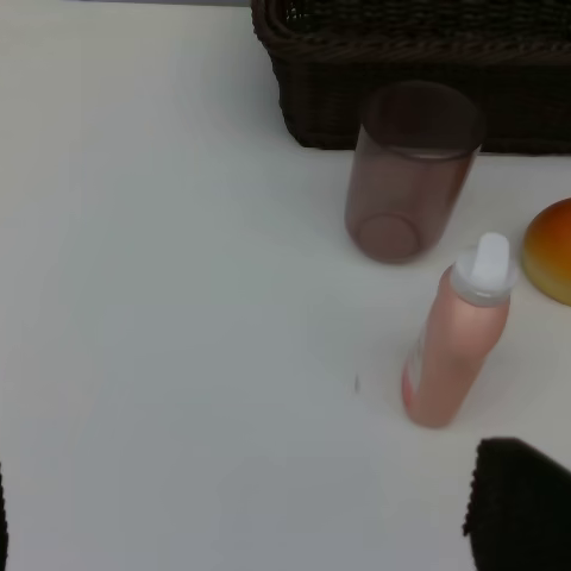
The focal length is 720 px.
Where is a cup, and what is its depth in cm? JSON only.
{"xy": [422, 131], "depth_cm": 40.1}
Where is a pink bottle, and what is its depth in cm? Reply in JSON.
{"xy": [463, 330], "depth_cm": 33.4}
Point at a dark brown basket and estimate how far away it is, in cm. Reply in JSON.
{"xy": [515, 54], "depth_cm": 44.2}
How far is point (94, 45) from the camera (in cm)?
60.4
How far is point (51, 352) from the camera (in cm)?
43.3
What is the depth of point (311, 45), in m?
0.456
